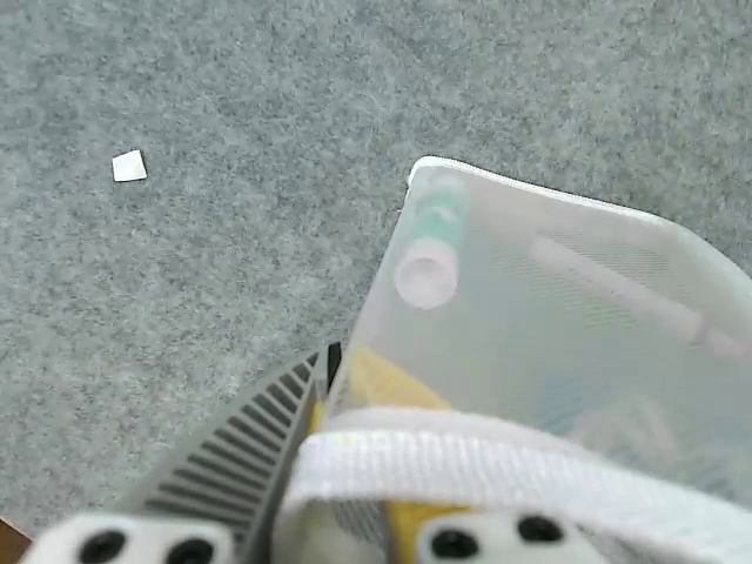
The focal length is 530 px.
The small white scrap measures 0.6 inches across.
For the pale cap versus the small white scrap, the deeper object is the small white scrap.
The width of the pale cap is 0.8 inches.
